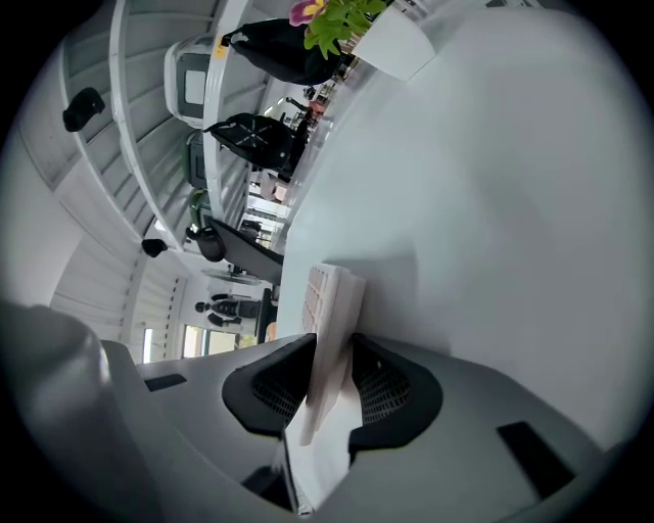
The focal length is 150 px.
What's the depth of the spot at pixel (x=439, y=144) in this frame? 7.3 cm
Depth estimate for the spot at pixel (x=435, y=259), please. 7.3 cm
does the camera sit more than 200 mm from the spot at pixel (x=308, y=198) yes
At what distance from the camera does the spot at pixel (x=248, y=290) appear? 361.7 cm
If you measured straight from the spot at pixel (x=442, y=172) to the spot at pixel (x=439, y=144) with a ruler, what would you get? 2.3 cm
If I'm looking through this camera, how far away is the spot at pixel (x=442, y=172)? 7.2 cm
